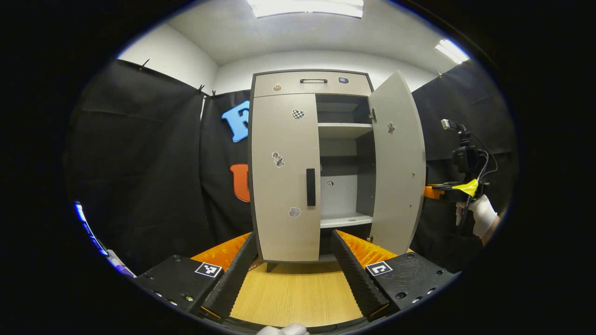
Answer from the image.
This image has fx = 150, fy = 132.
1. How far is the shoe cabinet @ (309,83) from the point at (373,71), in m? Answer in a sentence.
I get 1.386 m.
2. The point at (388,112) is how far from the camera, in m? Answer in a sentence.
It's 0.385 m away.
3. Can you measure the point at (171,176) to the point at (190,241), in m? Tell me briefly.
~0.513 m
4. Depth of the shoe cabinet @ (309,83) from the viewer, in m? Answer in a sentence.
It's roughly 0.515 m from the lens.
5. How far away does the point at (190,241) sit from the point where this was shot, in m? Answer in a sentence.
The point at (190,241) sits about 0.707 m away.
6. Quick check: how far is the point at (309,244) from the point at (333,182), in m? Answer in a sentence.
They're about 0.395 m apart.
